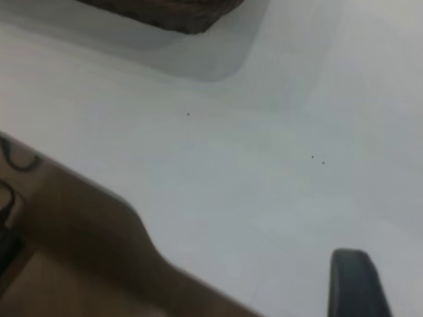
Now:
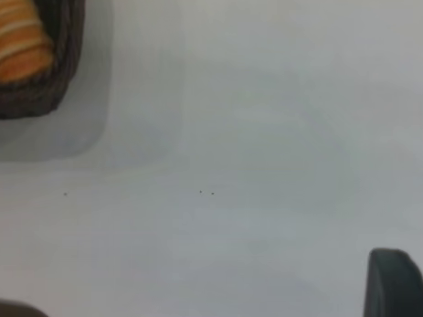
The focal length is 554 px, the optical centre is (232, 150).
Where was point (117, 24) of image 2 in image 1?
out of view
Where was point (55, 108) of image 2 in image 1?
[204, 31]
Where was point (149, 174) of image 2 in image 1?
[270, 124]
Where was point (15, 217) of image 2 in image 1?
[137, 121]
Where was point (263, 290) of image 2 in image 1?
hidden
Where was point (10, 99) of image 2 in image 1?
[175, 9]
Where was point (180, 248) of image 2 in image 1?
[277, 203]
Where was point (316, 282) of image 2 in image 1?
[399, 285]
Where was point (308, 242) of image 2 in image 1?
[404, 244]
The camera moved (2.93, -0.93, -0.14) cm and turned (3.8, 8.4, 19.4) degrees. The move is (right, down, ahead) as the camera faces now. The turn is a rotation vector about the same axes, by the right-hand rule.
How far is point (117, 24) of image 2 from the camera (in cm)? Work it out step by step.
Match in image 1: out of view, so can't triangulate
Depth ≈ 51.3 cm
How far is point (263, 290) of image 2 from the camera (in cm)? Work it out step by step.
Match in image 1: hidden, so can't triangulate
Depth ≈ 41.3 cm
